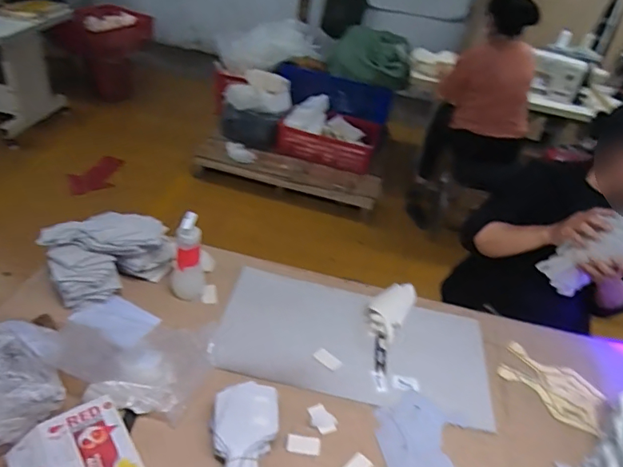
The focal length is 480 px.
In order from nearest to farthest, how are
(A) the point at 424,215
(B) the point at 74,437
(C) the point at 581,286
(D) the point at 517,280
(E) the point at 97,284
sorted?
1. (B) the point at 74,437
2. (E) the point at 97,284
3. (C) the point at 581,286
4. (D) the point at 517,280
5. (A) the point at 424,215

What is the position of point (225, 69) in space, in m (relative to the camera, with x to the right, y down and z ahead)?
(-0.448, -0.853, 2.509)

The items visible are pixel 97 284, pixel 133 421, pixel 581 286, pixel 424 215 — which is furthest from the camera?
pixel 424 215

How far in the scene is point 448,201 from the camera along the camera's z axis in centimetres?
236.8

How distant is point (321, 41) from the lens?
2.562 metres

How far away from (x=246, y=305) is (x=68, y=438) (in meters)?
0.407

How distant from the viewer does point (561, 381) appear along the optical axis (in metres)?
1.007

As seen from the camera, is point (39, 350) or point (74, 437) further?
point (39, 350)

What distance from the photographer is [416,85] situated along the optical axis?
238.7cm

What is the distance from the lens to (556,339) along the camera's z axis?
111.9cm

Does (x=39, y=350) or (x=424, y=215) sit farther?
(x=424, y=215)

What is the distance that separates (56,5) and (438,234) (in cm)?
201.3

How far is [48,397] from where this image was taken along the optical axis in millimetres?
751

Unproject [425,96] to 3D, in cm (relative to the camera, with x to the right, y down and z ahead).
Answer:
(58.5, -70.2, 247.6)

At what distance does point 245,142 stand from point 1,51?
1.172m

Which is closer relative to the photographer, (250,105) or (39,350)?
(39,350)

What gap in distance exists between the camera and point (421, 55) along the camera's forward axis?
2288mm

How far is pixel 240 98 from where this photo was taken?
8.209 ft

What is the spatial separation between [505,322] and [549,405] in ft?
0.673

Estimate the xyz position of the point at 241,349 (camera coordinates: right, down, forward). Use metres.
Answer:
(-0.134, 0.224, 0.931)

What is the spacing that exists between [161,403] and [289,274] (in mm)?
418

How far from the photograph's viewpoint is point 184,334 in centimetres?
92.8

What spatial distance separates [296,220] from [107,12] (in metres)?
1.452
